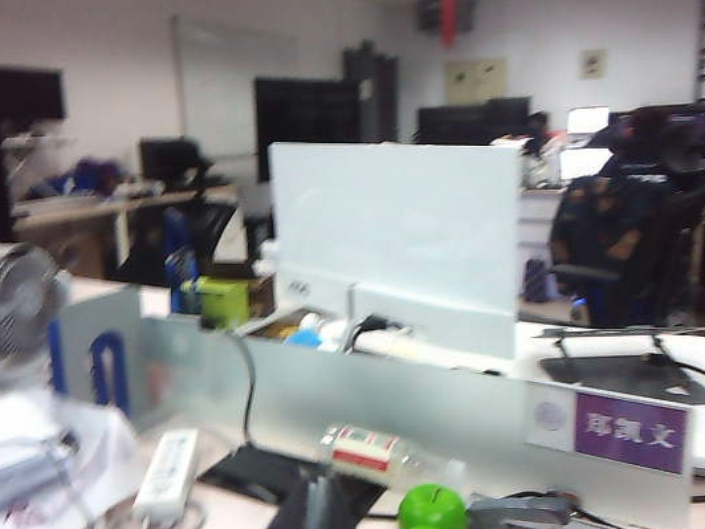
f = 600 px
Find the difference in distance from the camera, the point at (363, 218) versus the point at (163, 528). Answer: 10.0 inches
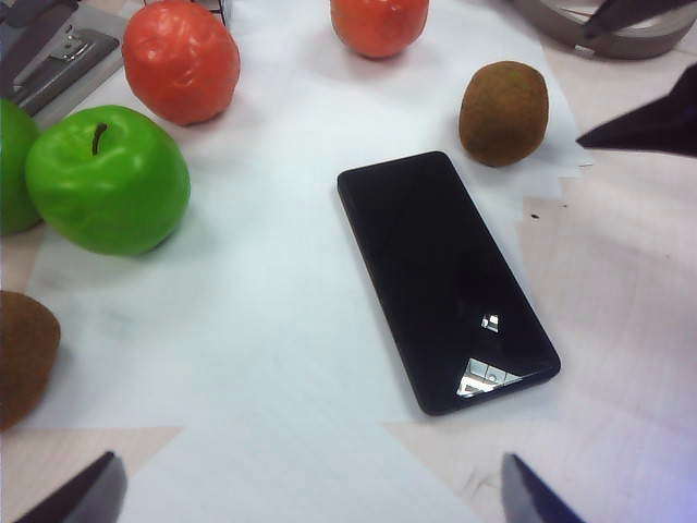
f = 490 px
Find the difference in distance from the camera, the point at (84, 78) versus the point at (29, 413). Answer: 4.9 inches
